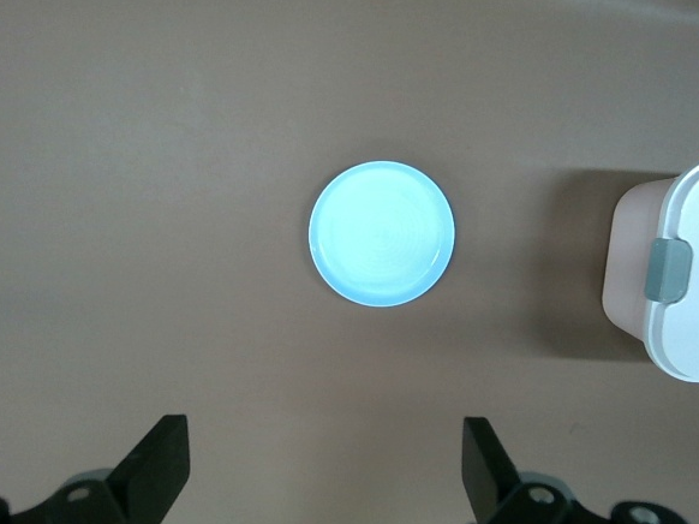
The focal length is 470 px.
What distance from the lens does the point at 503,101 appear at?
593mm

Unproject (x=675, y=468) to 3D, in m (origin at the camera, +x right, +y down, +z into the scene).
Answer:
(0.478, 0.302, 0.668)

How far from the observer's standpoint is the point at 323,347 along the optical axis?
0.635 metres

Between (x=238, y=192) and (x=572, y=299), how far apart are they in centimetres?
47.1

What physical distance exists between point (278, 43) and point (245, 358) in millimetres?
410

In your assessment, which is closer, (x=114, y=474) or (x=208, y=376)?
(x=114, y=474)

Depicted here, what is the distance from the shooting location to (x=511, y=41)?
1.915 feet

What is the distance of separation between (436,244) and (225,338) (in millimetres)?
310

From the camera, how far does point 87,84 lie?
0.584 meters

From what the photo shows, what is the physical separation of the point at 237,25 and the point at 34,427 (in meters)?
0.605

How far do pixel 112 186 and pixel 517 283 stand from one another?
54.8cm

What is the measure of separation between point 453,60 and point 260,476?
0.621m

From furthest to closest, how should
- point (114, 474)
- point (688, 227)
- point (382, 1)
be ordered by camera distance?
point (382, 1), point (688, 227), point (114, 474)

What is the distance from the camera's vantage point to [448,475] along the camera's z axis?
26.11 inches

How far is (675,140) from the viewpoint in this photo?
603 millimetres

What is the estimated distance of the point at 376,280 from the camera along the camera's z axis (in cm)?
61.4

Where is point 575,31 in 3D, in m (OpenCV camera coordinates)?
(0.286, -0.291, 0.583)

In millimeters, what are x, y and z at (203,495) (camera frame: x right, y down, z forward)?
(-209, 335, 662)

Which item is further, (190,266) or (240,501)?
(240,501)

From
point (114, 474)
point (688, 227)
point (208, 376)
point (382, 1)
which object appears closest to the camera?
point (114, 474)

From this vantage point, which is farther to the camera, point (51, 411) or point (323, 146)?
point (51, 411)

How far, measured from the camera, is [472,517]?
673mm

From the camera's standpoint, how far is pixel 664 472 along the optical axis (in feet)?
2.193
